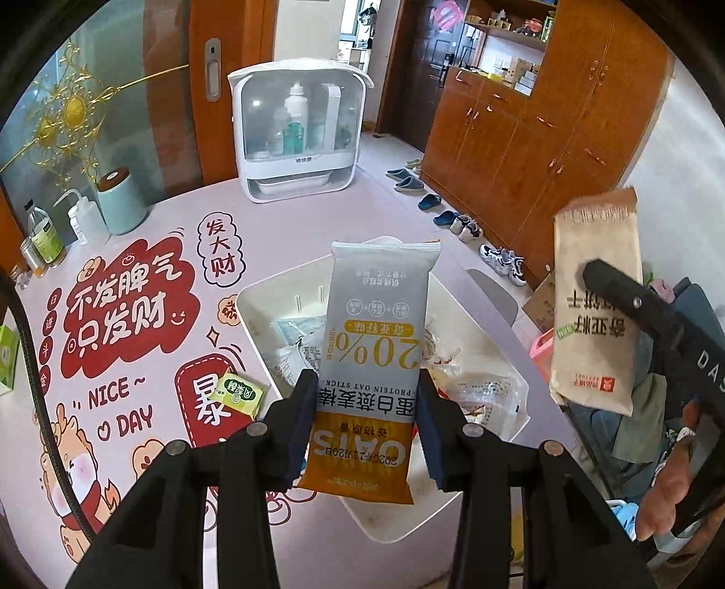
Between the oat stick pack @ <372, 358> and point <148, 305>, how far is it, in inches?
17.5 inches
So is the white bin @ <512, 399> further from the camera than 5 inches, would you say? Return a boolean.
True
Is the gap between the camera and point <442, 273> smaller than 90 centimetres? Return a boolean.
True
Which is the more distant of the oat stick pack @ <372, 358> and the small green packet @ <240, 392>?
The small green packet
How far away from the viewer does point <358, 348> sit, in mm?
111 millimetres
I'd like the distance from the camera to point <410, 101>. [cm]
239.7 centimetres
